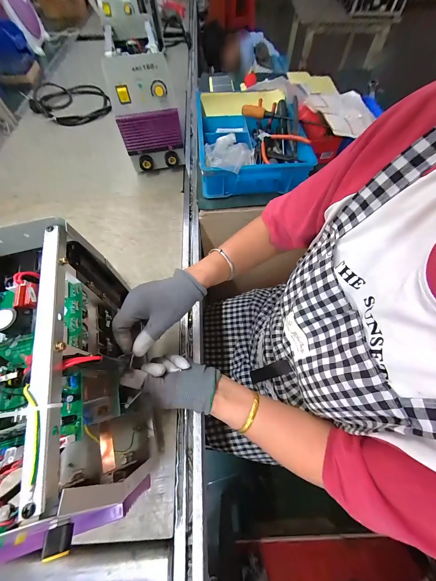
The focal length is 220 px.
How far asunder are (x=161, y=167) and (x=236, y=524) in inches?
48.04

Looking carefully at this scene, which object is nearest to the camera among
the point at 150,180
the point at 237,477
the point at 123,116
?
the point at 123,116

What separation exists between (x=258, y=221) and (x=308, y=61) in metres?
1.73

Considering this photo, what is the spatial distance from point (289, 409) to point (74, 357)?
0.30 metres

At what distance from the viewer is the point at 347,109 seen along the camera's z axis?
658mm

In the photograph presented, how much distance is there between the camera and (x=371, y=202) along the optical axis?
0.766 feet

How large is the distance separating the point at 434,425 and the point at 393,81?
1.16m

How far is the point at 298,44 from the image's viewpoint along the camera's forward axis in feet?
5.40

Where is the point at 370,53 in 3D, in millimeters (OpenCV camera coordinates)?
(970, -1513, 1393)

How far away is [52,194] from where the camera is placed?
0.61m

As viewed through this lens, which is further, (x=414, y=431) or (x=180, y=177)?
(x=180, y=177)

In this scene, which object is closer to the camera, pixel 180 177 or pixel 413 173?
pixel 413 173

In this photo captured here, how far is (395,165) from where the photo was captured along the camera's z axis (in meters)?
0.21

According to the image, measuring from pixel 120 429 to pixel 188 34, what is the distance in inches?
76.06

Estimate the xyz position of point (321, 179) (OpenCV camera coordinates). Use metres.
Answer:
(0.140, -0.150, 0.296)

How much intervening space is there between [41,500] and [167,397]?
16.4 centimetres

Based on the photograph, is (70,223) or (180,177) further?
(180,177)

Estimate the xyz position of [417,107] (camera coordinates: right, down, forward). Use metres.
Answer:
(0.183, -0.169, 0.202)

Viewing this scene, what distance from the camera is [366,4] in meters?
1.30

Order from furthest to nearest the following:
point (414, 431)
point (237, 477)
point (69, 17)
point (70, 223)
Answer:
point (69, 17) > point (237, 477) > point (70, 223) > point (414, 431)

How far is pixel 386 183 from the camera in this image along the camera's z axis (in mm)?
221

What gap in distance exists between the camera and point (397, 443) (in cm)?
19.5

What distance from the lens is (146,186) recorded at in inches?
24.57
